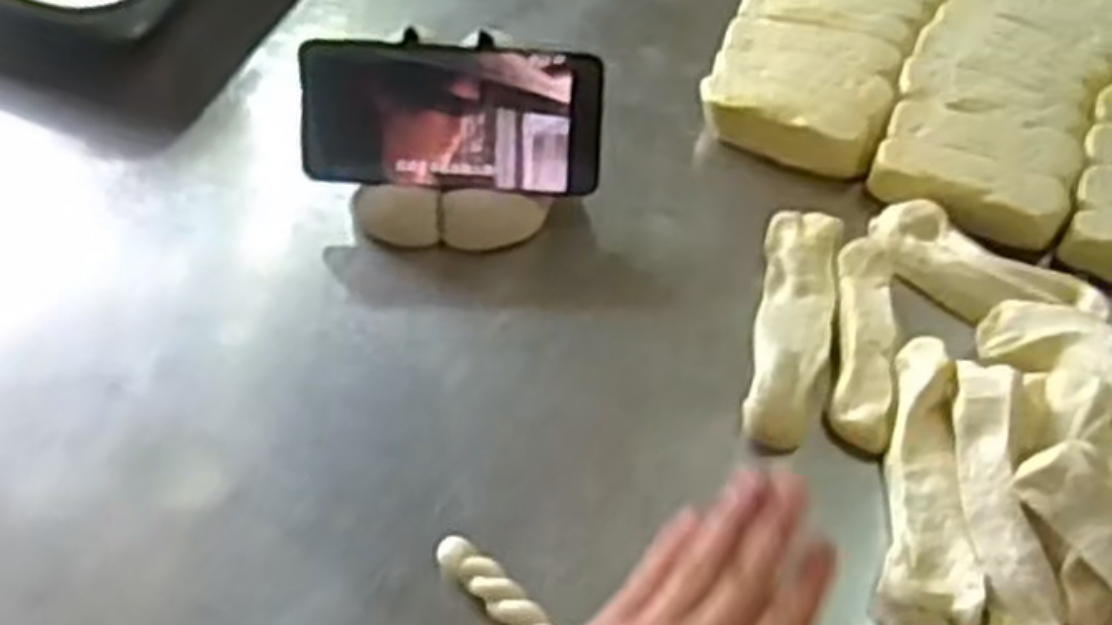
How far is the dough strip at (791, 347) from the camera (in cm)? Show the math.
Edge pixels: (809, 211), (775, 454)
True size across the line of sight ≈ 12.6 cm
Apparent size = √((809 − 775)² + (454 − 211)²) = 245 px
Focal length ≈ 1230 px
Depth = focal length × true size ÷ apparent size = 1230 × 12.6 ÷ 245 = 63.3 cm
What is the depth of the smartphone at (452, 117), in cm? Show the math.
Edge pixels: (301, 106), (603, 123)
True size across the line of sight ≈ 16.4 cm
Apparent size = √((603 − 301)² + (123 − 106)²) = 302 px
Depth = focal length × true size ÷ apparent size = 1230 × 16.4 ÷ 302 = 66.8 cm
